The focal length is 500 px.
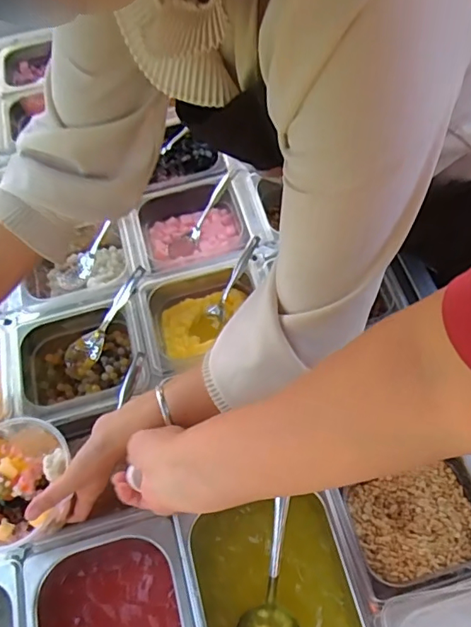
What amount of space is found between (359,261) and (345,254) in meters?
0.013

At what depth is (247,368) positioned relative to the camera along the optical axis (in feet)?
1.479

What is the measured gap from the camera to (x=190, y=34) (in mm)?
393

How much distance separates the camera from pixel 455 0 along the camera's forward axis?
0.999 feet

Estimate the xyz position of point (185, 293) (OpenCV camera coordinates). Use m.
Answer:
(-0.071, -0.020, 0.764)

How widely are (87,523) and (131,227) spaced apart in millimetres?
431

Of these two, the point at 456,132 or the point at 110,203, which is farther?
the point at 110,203

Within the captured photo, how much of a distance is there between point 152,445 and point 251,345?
0.406 ft

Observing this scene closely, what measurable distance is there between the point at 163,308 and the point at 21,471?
31.3 cm

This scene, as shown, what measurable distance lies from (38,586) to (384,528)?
39.4cm

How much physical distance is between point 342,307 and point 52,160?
1.208 feet

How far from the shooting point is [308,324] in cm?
43.8

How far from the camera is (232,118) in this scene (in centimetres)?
44.8

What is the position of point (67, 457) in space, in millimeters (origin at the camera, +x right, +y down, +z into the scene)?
(-180, 159, 537)

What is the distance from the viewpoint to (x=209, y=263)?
762 mm

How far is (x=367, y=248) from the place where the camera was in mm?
393

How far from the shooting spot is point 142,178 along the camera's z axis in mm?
651

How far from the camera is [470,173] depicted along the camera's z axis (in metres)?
0.522

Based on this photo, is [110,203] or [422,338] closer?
[422,338]

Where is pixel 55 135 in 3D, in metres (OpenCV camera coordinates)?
(-0.185, -0.177, 0.590)

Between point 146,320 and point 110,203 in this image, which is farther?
point 146,320

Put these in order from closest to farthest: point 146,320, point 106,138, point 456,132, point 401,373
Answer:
point 401,373, point 456,132, point 106,138, point 146,320

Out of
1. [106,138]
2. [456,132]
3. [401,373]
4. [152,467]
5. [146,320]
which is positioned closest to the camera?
[401,373]
